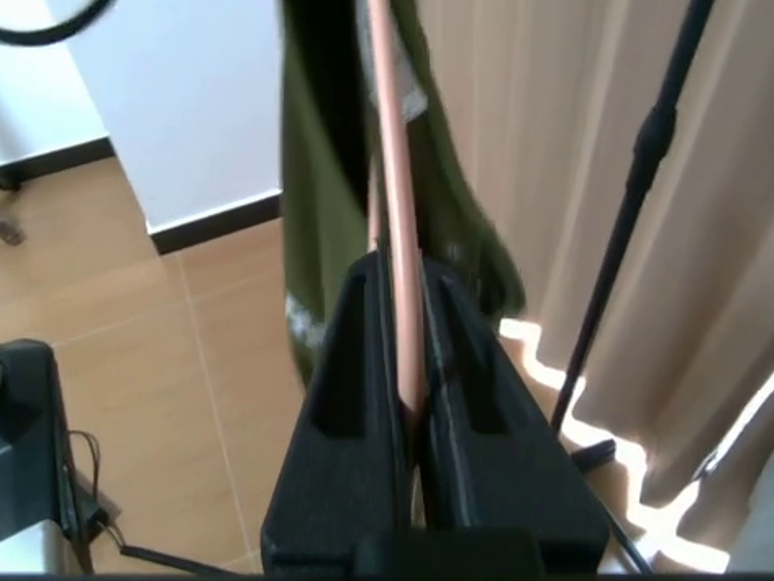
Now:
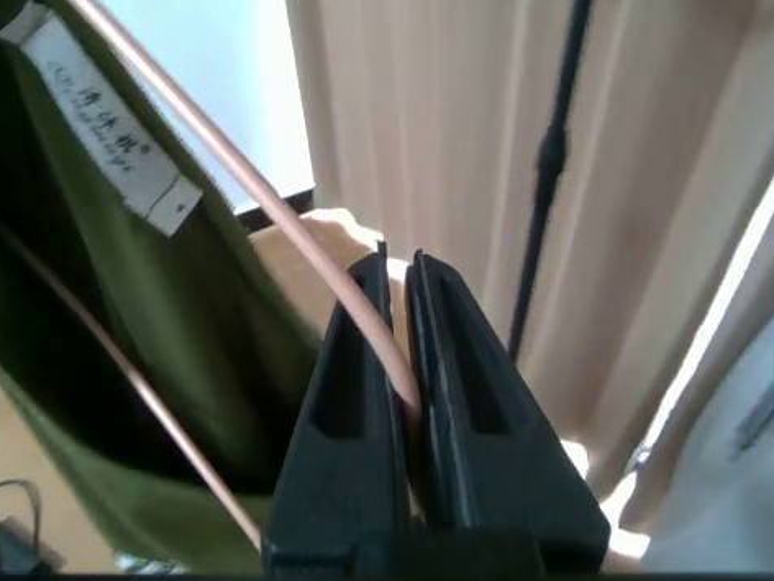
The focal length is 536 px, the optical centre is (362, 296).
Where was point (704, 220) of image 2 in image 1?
out of view
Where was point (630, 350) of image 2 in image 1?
[713, 350]
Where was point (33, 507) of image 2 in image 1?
[93, 458]
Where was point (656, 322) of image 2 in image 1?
[748, 322]
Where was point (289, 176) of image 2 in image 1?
hidden
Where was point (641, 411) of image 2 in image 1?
[718, 415]
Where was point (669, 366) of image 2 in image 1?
[758, 371]
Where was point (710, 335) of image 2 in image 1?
out of view
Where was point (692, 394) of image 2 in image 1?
out of view
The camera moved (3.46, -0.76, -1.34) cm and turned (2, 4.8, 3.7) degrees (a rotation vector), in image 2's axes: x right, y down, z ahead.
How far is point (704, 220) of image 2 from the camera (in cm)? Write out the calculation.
Match in image 1: out of view, so can't triangulate
Depth ≈ 59.3 cm
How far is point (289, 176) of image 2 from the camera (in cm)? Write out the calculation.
Match in image 1: hidden, so can't triangulate
Depth ≈ 185.5 cm
